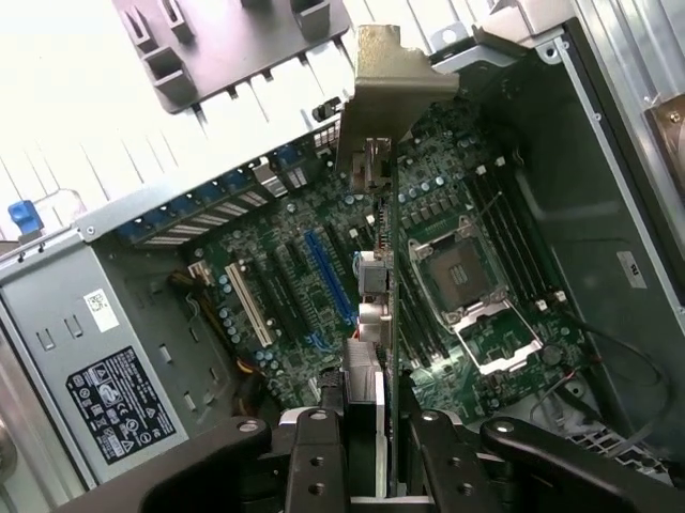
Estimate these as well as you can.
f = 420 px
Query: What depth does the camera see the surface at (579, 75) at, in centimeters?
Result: 26.5 centimeters
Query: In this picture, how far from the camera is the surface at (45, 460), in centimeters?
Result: 43.4 centimeters
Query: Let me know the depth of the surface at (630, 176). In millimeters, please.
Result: 268 millimeters
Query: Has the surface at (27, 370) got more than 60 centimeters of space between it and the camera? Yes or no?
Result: no
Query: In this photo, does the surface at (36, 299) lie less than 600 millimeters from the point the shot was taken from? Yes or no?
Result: yes
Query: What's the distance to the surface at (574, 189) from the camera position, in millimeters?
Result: 330 millimeters
